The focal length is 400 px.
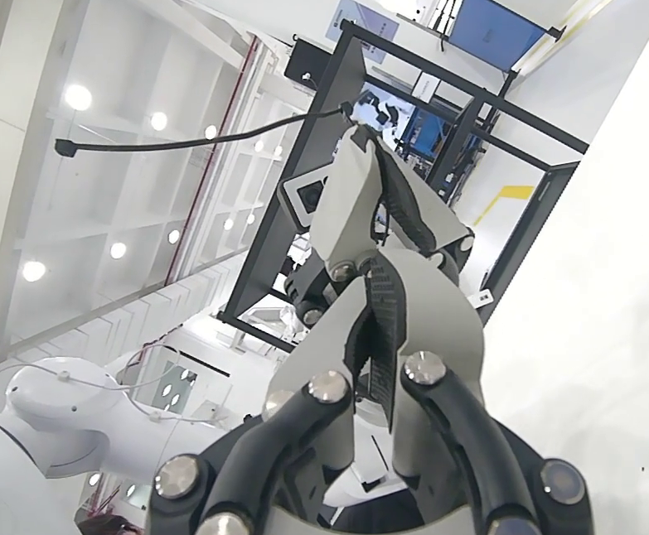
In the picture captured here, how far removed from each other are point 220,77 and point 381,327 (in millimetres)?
4939

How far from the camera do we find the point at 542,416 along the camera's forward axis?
35.7 cm

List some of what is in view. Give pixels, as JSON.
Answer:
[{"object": "zip tie", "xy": [199, 141]}]

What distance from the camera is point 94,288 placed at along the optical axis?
4.215 m

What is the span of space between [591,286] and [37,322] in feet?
14.204

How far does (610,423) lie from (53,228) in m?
3.980

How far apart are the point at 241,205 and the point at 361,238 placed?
571.4 centimetres

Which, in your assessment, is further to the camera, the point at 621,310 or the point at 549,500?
the point at 621,310

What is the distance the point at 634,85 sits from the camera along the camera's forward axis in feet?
1.416

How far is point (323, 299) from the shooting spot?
0.174 metres

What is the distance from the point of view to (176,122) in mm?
4169

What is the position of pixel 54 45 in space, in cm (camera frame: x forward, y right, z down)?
(244.3, -160.8, -130.2)

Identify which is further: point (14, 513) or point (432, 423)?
point (14, 513)

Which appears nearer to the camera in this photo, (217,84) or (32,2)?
(32,2)

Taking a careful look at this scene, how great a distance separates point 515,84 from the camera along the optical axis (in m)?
3.845

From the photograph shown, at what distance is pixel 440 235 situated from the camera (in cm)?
13.6

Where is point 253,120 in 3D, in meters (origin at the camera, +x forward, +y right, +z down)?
(5.124, -0.926, -1.821)

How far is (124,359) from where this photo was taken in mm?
4419
